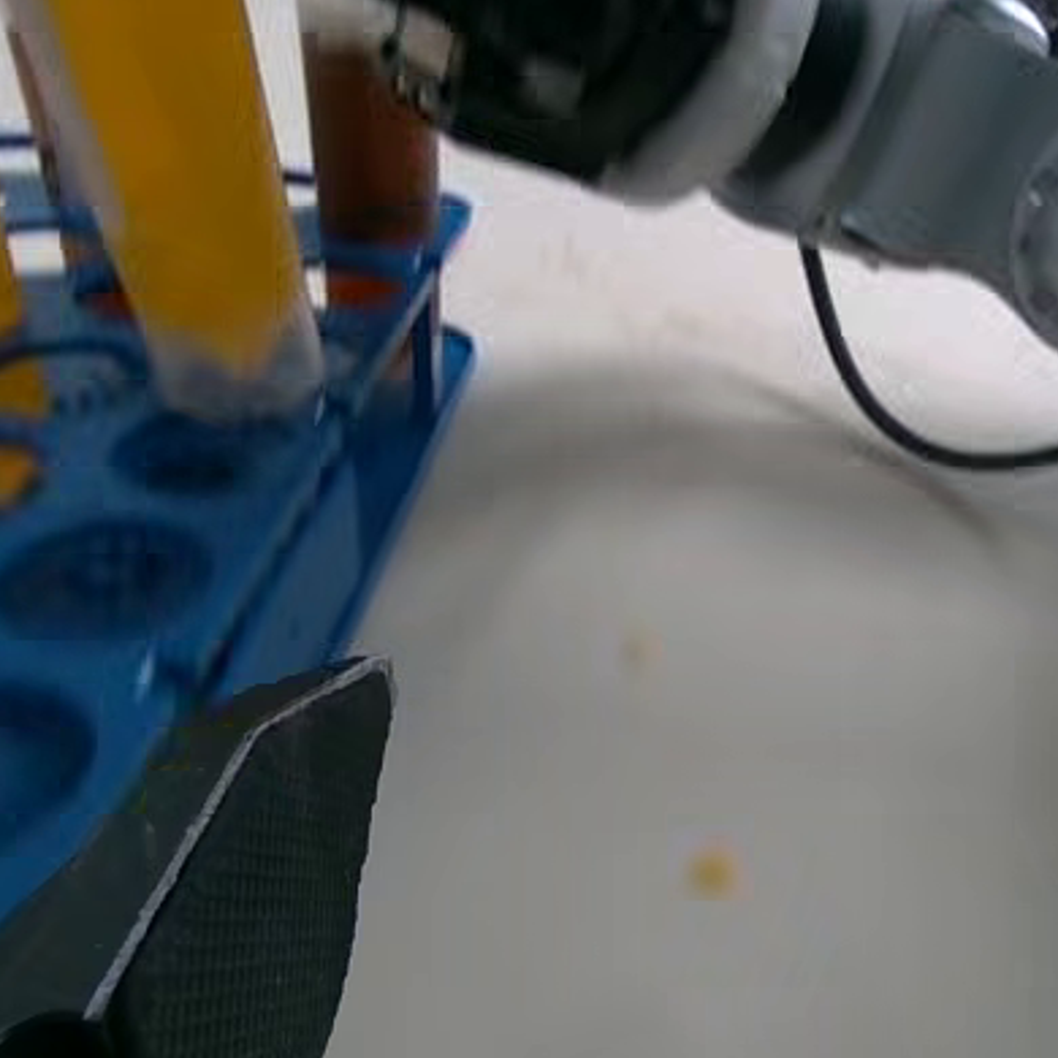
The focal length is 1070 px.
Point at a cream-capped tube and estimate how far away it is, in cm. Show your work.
Position in the image: (134, 33)
Edge pixels: (86, 190), (271, 149)
Span in pixels = √((271 - 86)² + (190 - 149)²) = 189 px
Actual span ≈ 2.7 cm
Distance = focal length × actual span / span in pixels = 1070 × 2.7 / 189 = 15.3 cm
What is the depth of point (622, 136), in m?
0.175
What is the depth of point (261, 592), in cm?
15.9
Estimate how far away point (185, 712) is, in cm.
13.4
